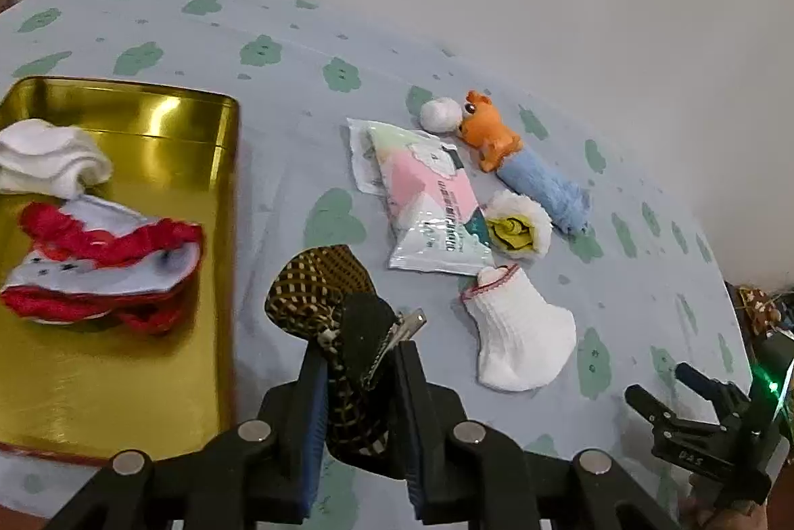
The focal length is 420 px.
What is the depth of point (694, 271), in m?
0.493
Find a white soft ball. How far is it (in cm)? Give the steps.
Pixel: (440, 116)
Edges: (419, 115), (462, 115)
Size in pixels = 462 − 419 = 43 px
True size ≈ 4.4 cm
Depth = focal length × true size / size in pixels = 420 × 4.4 / 43 = 43.0 cm
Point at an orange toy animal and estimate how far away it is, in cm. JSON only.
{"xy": [481, 128], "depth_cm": 39.8}
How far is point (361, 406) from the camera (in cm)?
10.1
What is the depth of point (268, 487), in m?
0.063
